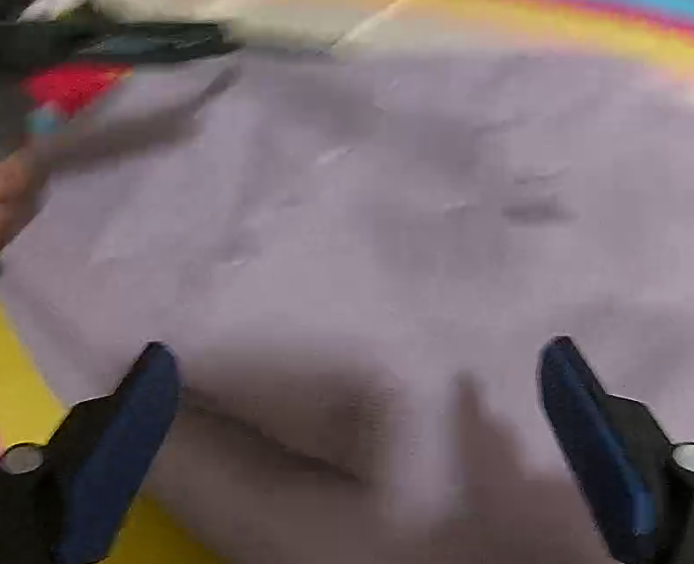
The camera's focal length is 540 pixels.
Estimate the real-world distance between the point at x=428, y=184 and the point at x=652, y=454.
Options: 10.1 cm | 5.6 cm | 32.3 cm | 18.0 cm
18.0 cm
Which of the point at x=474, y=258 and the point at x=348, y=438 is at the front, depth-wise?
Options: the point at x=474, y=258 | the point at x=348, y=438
the point at x=348, y=438
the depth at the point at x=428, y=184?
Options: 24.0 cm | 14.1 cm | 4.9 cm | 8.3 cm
24.0 cm
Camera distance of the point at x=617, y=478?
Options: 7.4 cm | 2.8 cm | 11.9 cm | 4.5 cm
7.4 cm
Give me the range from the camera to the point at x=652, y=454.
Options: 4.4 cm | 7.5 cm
7.5 cm
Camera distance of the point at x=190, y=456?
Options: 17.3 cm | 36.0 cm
17.3 cm
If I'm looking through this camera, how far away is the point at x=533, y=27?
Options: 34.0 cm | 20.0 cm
34.0 cm
